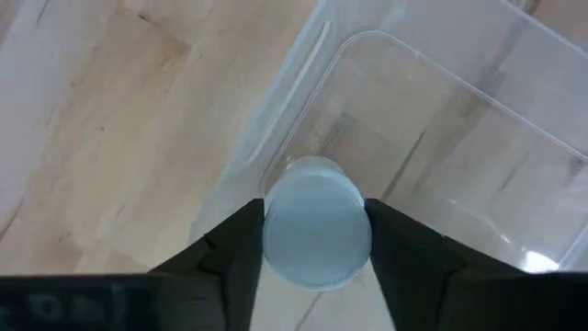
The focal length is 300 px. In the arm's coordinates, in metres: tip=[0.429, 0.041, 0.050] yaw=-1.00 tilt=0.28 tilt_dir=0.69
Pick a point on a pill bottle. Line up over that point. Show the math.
Pill bottle: at (316, 229)
Where the gripper would land: (320, 215)
Offset right in the image ≈ -0.002 m
Offset up in the image ≈ -0.001 m
Image right, in the arm's axes = (cos(yaw), sin(yaw)) = (cos(-1.00), sin(-1.00)) = (0.540, -0.841)
Image up, in the arm's axes = (-sin(yaw), cos(yaw)) = (0.841, 0.540)
Move = offset right × image right + offset up × image up = -0.002 × (0.540, -0.841) + (-0.001) × (0.841, 0.540) = (-0.002, 0.001) m
Goal = tip + move = (0.429, 0.041) + (-0.002, 0.001) = (0.427, 0.042) m
Length of the move = √((-0.002)² + 0.001²) = 0.002 m
Lined up before moving (within 0.02 m)? 0.002 < 0.02, so yes
